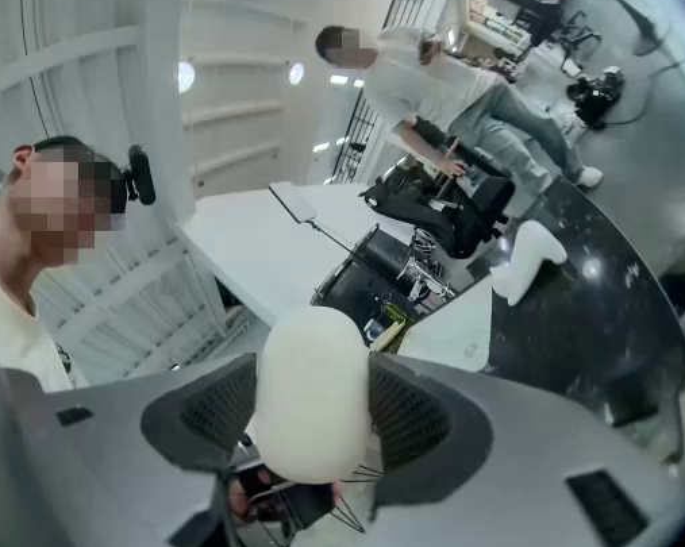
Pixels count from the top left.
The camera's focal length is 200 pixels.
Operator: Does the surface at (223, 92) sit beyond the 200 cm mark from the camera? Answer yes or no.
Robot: Yes
